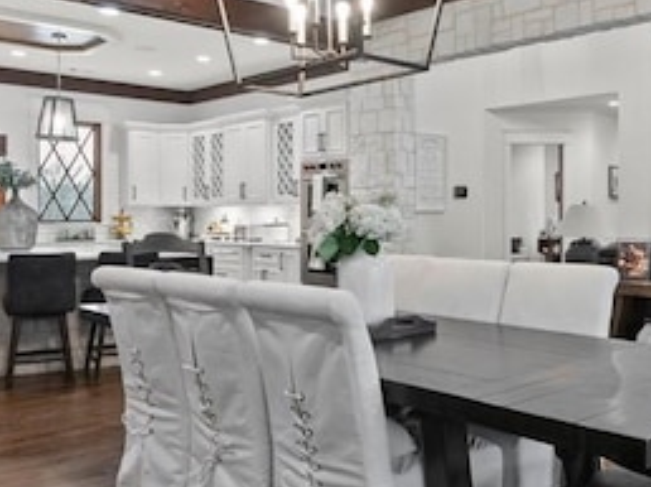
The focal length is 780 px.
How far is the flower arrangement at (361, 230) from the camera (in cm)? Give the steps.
Edges: (311, 228), (402, 228)
Real span ≈ 32.3 cm
Span in the image = 402 - 311 = 91 px
Depth = focal length * real span / span in the image = 780 * 32.3 / 91 = 276.9 cm
